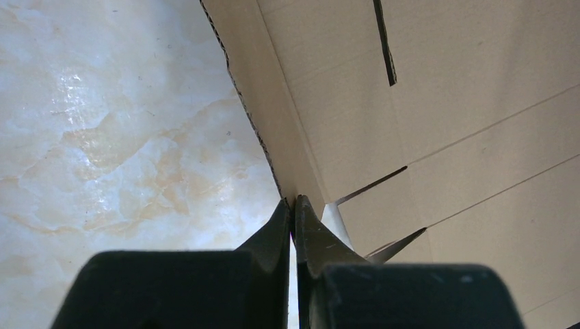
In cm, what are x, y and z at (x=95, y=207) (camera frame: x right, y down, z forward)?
(-12.1, 2.6, 17.7)

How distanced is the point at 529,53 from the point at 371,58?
0.12 meters

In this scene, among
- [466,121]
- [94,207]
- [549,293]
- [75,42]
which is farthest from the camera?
[549,293]

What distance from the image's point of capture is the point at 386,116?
0.645ft

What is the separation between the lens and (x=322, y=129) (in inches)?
7.45

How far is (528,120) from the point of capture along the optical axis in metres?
0.23

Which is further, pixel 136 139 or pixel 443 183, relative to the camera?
pixel 443 183

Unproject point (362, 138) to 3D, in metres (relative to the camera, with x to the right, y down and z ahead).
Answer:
(0.045, -0.017, 0.198)

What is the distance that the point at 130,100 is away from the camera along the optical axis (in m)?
0.16

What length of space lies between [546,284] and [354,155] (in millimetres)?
277

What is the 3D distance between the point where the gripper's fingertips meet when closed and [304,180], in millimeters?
48

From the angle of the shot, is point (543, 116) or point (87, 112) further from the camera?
point (543, 116)

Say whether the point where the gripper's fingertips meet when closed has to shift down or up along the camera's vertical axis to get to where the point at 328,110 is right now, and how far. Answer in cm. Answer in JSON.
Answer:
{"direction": "up", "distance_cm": 5.3}

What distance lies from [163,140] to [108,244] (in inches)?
3.06

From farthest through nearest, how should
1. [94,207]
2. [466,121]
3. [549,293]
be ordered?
[549,293]
[466,121]
[94,207]

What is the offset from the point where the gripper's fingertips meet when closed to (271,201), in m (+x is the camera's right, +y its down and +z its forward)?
(-0.016, 0.007, 0.057)

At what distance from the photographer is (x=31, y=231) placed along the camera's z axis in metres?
0.17

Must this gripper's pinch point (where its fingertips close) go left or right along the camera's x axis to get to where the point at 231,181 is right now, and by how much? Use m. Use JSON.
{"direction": "left", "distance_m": 0.041}

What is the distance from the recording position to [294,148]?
0.616 ft

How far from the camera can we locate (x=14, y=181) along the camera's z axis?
162mm

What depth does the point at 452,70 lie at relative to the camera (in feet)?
0.65

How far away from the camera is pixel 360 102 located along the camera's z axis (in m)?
0.19

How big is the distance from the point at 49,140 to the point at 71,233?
0.06 meters

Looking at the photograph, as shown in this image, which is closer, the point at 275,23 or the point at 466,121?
the point at 275,23

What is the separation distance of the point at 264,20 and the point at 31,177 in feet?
0.51

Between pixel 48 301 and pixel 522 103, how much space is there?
35.8cm

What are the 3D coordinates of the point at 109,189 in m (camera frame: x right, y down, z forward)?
(-0.111, 0.015, 0.176)
